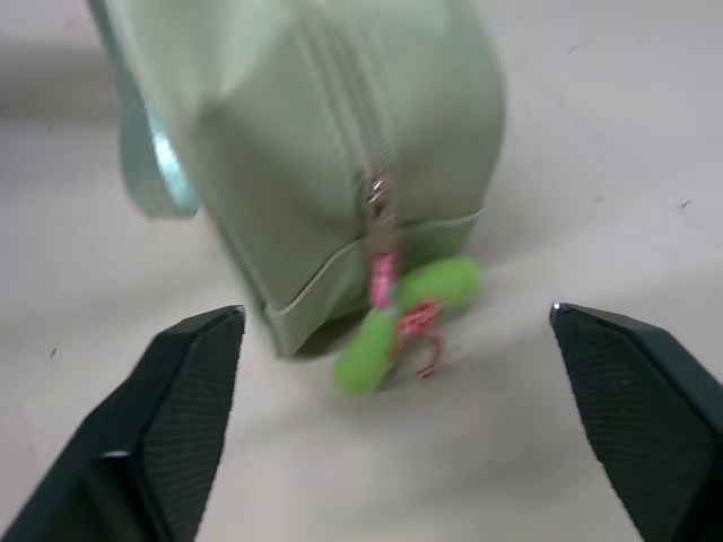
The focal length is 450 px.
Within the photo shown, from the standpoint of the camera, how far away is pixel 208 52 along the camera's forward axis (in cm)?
11.4

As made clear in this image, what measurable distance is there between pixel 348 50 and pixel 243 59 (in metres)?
0.029

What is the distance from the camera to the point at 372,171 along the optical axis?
0.137 metres

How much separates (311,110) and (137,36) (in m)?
0.046

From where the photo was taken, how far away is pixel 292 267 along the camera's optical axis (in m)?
0.149

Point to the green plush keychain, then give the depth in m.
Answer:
[407, 322], 0.172 m

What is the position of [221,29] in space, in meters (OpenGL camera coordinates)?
(-0.035, 0.063, -0.115)

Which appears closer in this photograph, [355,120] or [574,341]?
[574,341]

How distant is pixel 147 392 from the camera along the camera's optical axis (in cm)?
6.3

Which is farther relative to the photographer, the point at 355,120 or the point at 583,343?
the point at 355,120

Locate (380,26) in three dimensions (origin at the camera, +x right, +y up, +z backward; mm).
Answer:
(7, 70, -126)

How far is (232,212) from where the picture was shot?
0.127 metres

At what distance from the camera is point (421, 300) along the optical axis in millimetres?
177

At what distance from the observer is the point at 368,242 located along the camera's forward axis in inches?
6.14

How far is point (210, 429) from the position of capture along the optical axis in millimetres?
78

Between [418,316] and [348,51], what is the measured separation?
0.098 m

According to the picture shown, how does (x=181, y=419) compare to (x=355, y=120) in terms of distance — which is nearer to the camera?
(x=181, y=419)

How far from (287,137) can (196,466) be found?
0.286 feet
